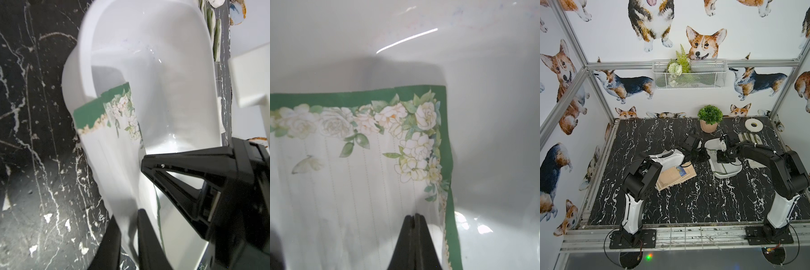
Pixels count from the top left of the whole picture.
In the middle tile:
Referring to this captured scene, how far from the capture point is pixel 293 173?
7.7 cm

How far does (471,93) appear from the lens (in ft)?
0.29

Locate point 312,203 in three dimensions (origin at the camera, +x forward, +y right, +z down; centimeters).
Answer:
(8.1, -4.7, 3.3)

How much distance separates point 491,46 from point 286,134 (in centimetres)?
11.3

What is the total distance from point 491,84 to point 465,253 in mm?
108

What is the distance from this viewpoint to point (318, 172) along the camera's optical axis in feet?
0.26

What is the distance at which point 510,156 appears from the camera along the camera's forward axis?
0.281ft

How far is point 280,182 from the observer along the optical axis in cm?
7.6

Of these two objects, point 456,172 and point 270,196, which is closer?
point 270,196

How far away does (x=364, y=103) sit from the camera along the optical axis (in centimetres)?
8.2

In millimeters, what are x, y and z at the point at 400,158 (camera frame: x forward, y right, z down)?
(87, -2, 13)

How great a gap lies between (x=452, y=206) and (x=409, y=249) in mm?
44

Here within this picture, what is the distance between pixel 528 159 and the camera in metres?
0.08

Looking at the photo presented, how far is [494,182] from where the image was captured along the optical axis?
0.09 m

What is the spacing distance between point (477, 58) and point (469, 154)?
0.179 ft

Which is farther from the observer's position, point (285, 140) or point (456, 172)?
point (456, 172)

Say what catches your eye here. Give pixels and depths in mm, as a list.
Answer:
- sheet (346,186): 85 mm
